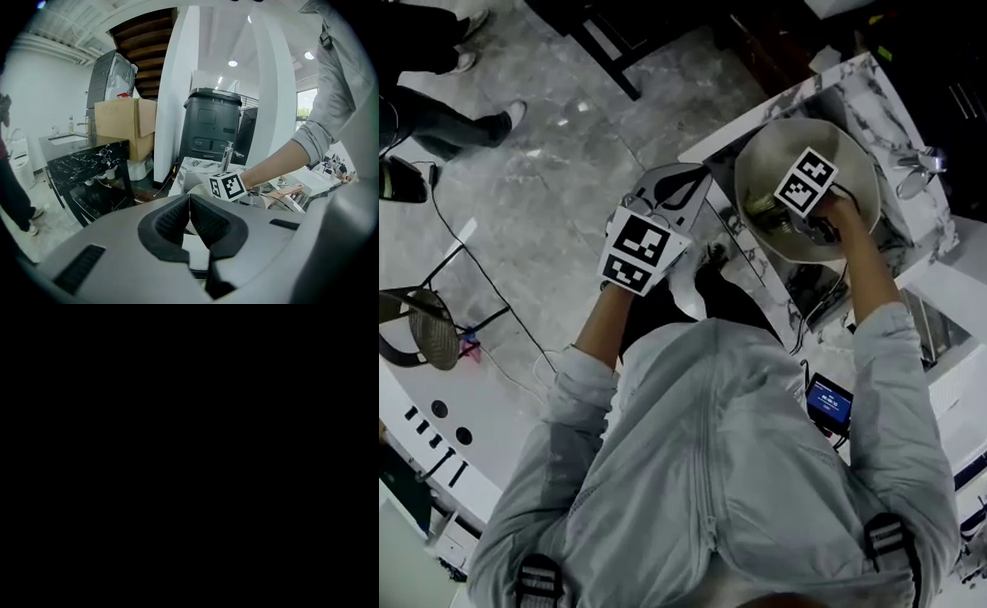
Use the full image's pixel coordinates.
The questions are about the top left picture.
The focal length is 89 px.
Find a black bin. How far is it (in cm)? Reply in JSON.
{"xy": [216, 128], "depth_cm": 79.9}
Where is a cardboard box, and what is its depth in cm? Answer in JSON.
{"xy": [124, 128], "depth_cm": 55.3}
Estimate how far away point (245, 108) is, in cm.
101.0
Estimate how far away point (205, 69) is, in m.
3.619
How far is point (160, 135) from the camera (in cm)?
77.0
